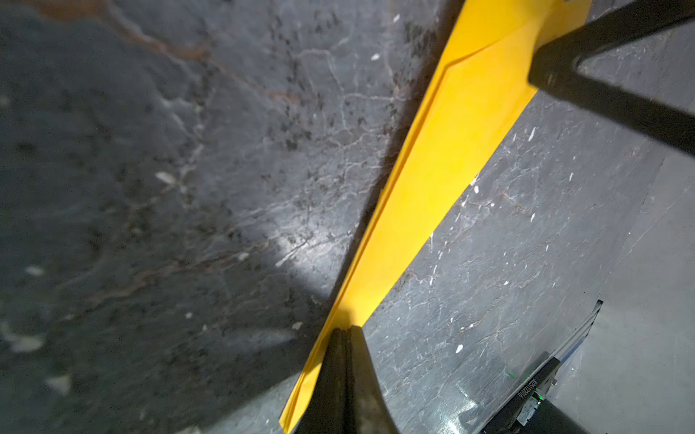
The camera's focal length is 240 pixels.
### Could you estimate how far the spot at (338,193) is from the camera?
7.6 cm.

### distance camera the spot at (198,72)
4.9 cm.

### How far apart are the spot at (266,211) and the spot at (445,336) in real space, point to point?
13.8 cm.

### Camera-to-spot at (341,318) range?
9.3 cm.

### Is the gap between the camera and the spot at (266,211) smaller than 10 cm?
Yes.

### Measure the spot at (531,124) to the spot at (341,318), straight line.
12.9 cm.

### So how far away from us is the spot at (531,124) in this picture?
12.5 cm.

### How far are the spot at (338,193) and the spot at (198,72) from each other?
4.4 cm.

